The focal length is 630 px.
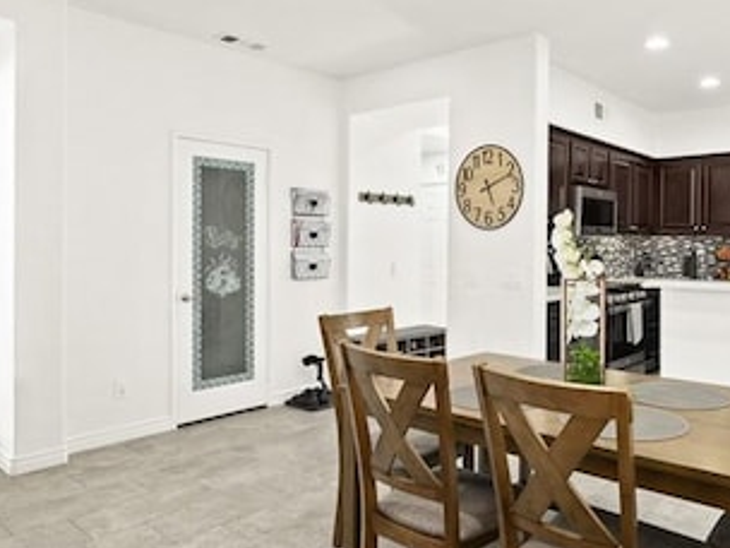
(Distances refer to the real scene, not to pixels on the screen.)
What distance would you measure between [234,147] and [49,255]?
60.0 inches

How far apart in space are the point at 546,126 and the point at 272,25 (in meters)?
1.95

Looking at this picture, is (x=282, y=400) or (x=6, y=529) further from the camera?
(x=282, y=400)

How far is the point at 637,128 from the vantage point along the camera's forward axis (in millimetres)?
5989

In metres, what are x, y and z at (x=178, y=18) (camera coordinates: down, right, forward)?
(-1.67, -1.16, 4.26)

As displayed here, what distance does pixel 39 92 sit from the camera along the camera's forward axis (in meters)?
3.89

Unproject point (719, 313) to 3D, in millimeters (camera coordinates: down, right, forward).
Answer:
(216, 1938, 3187)

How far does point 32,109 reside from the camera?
387cm

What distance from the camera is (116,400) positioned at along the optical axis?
14.8 ft

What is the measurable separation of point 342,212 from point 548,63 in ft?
7.15

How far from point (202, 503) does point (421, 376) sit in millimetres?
2010

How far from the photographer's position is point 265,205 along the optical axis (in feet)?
17.0

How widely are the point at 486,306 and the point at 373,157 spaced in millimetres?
2019

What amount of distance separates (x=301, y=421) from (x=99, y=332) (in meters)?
1.46

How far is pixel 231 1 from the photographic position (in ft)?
12.7

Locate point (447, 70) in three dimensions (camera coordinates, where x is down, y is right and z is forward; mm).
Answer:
(-1532, 646, 4619)

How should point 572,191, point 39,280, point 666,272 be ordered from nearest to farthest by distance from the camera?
point 39,280 < point 572,191 < point 666,272

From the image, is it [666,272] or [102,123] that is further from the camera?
[666,272]

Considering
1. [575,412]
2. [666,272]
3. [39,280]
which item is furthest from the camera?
[666,272]

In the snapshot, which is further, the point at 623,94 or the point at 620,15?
the point at 623,94

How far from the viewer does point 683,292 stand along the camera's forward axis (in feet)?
10.9

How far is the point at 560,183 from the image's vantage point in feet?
15.5

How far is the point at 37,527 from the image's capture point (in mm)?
3228
